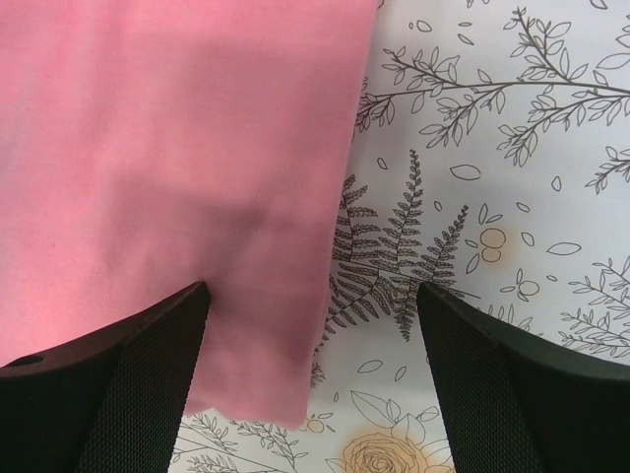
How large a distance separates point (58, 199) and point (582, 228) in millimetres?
187

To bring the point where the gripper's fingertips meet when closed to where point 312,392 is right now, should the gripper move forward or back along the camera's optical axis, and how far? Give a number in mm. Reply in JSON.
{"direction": "forward", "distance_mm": 34}

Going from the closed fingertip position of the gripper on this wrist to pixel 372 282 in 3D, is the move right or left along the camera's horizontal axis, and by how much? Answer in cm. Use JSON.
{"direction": "right", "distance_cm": 2.5}

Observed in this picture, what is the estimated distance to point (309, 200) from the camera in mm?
130

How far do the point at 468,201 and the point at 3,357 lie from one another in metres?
0.196

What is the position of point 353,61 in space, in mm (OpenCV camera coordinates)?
(12, -56, 121)

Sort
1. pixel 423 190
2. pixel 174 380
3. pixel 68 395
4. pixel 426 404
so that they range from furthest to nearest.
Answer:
pixel 426 404
pixel 423 190
pixel 174 380
pixel 68 395

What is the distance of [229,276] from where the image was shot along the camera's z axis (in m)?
0.140

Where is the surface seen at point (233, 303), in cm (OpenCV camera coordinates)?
(-3.0, 2.3, 14.2)

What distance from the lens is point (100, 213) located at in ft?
0.454

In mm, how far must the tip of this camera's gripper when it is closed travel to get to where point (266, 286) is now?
19

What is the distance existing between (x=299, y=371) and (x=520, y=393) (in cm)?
9.0

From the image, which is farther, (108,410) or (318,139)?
(318,139)

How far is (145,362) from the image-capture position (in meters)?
0.095

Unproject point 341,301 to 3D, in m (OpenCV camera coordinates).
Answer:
(0.011, 0.025, 0.164)

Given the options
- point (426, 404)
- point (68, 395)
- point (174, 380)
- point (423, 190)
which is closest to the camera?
point (68, 395)

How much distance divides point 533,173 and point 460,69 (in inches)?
1.71

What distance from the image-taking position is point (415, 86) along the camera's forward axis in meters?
0.132

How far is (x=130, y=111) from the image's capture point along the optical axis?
0.128 metres

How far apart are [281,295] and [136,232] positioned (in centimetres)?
5.7

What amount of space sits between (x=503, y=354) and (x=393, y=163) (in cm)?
8.0

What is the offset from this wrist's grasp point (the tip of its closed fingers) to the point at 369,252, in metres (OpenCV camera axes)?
(0.023, -0.014, 0.005)

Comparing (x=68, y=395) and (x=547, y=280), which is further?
(x=547, y=280)

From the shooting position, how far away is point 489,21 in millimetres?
121

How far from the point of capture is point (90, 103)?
0.424ft

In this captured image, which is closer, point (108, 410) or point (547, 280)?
point (108, 410)

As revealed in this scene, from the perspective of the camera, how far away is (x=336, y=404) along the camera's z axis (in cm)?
18.2
